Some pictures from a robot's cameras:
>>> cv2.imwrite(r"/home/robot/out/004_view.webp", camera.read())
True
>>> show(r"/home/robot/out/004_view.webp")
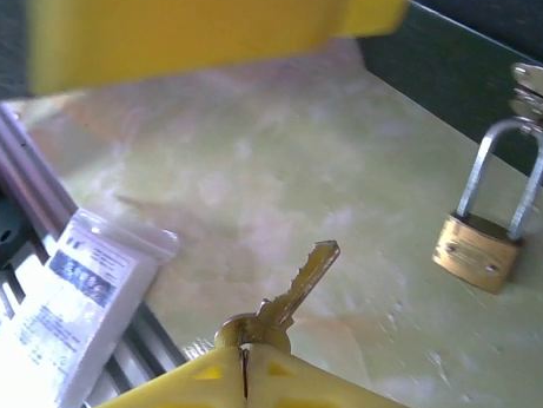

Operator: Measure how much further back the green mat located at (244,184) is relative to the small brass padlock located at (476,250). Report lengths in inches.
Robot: 3.2
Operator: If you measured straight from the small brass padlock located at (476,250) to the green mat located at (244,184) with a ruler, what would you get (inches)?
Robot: 5.3
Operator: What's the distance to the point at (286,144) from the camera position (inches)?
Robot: 11.0
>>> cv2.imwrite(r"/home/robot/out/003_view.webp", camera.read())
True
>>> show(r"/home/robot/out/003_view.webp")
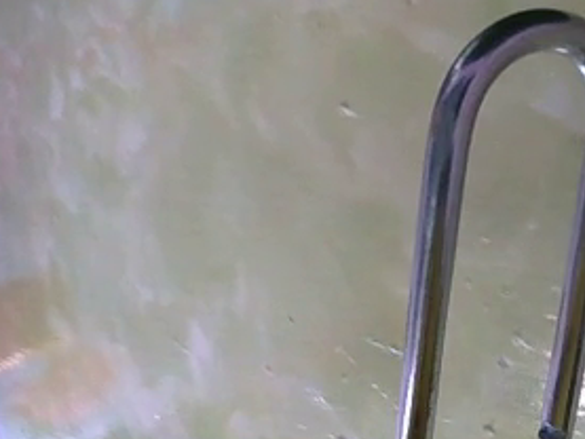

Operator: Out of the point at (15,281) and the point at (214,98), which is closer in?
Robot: point at (214,98)
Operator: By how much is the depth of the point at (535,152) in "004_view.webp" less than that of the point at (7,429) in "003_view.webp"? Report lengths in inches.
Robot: 5.8
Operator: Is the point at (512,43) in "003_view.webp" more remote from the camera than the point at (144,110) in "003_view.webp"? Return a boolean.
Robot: false
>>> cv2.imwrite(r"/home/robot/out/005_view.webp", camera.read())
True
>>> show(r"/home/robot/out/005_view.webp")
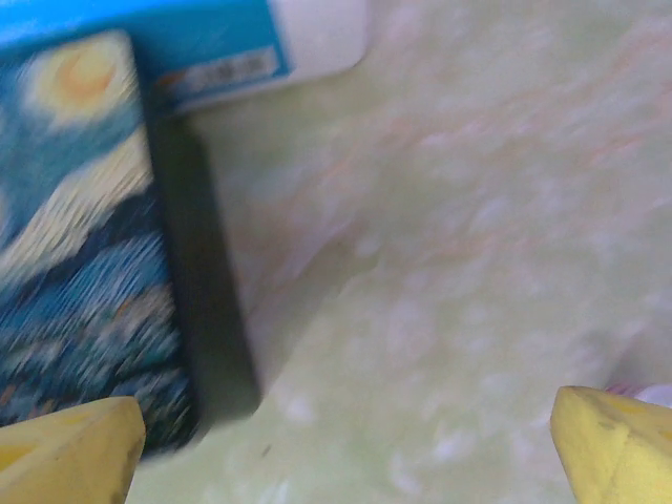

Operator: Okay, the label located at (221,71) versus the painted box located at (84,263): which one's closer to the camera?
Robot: painted box
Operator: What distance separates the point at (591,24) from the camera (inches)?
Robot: 10.1
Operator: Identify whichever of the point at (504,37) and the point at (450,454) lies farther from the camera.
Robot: point at (504,37)
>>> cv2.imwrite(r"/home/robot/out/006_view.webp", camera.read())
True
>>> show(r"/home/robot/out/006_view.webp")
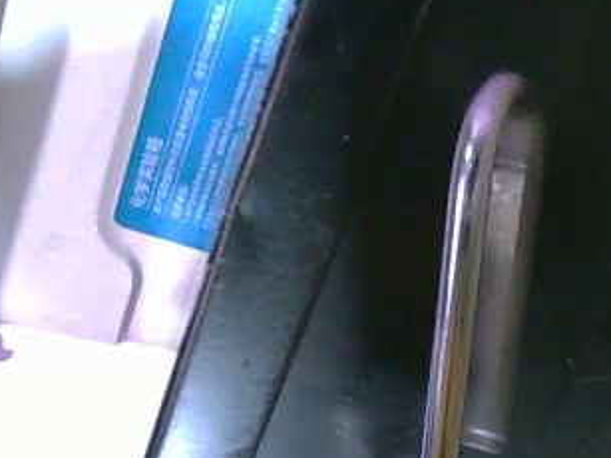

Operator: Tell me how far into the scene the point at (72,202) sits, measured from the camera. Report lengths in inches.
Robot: 11.1
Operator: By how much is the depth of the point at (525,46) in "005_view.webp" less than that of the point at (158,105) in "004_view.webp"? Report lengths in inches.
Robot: 3.1
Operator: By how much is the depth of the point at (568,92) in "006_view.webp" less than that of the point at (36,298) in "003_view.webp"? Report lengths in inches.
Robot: 7.5
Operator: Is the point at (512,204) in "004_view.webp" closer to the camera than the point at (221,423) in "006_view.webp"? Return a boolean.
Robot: false
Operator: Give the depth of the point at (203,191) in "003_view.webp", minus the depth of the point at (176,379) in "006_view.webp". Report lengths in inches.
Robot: 3.5
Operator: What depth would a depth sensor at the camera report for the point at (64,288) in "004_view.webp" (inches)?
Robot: 10.5
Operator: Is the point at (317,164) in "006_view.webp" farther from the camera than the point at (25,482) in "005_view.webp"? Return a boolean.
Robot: true
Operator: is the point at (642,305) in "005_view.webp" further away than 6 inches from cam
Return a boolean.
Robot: true
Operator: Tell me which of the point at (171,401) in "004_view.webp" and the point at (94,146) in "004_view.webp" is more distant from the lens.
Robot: point at (94,146) in "004_view.webp"
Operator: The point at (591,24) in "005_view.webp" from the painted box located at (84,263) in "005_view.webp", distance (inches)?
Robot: 12.3
